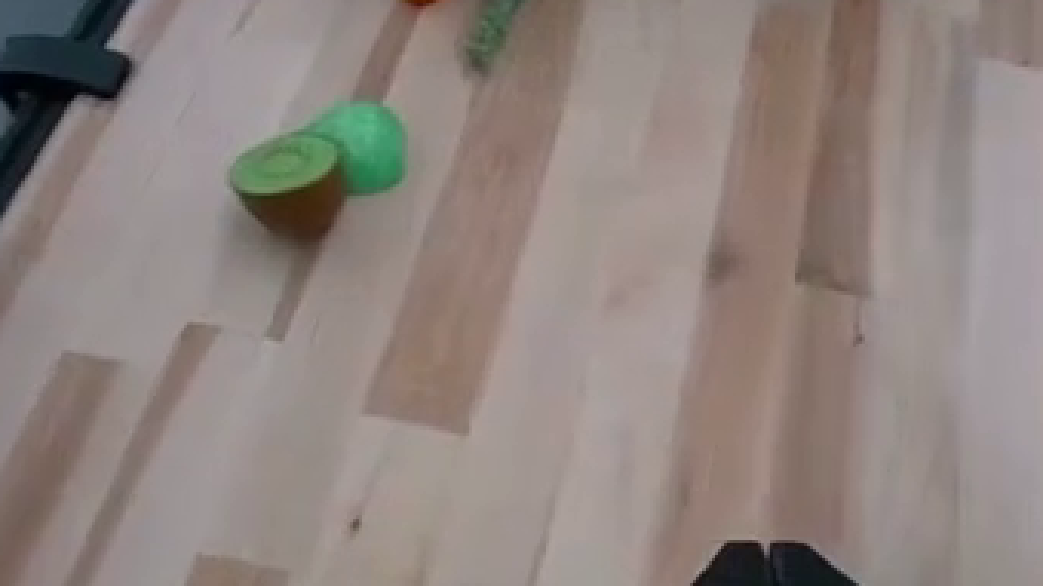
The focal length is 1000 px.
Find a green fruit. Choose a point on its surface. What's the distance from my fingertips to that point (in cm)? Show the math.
Where the fingertips would meet: pixel (770, 582), depth ~ 10.9 cm
Green fruit: pixel (360, 127), depth ~ 47.0 cm
Ahead = object depth - fingertip depth = 47.0 - 10.9 = 36.1 cm
Right of the fingertips ~ -15.8 cm
Down from the fingertips ~ -15.3 cm
Total distance = sqrt(ahead**2 + right**2 + down**2) = sqrt(36.1**2 + (-15.8)**2 + (-15.3)**2) = 42.3 cm
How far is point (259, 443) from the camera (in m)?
0.418
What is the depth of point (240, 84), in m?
0.501
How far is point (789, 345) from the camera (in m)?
0.473
